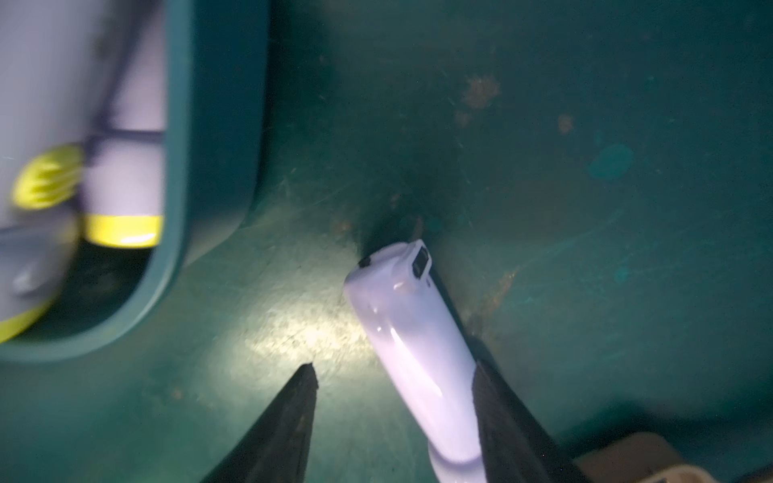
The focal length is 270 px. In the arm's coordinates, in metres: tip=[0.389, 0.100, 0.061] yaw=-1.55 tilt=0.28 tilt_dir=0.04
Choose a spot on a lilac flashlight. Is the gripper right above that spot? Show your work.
Lilac flashlight: at (414, 334)
Spot straight below the gripper: (397, 358)
Error right in the image ≈ 0.006 m
Error up in the image ≈ 0.010 m
Image right, in the arm's axes = (cos(yaw), sin(yaw)) = (cos(-1.55), sin(-1.55)) = (0.021, -1.000)
Image up, in the arm's axes = (-sin(yaw), cos(yaw)) = (1.000, 0.021)
Move = error right * image right + error up * image up = 0.006 * (0.021, -1.000) + 0.010 * (1.000, 0.021) = (0.010, -0.006) m
Target = tip + move = (0.389, 0.100) + (0.010, -0.006) = (0.399, 0.094) m
Length of the move = sqrt(0.010^2 + (-0.006)^2) = 0.012 m
Lined up (within 0.02 m)? 0.012 < 0.02, so yes
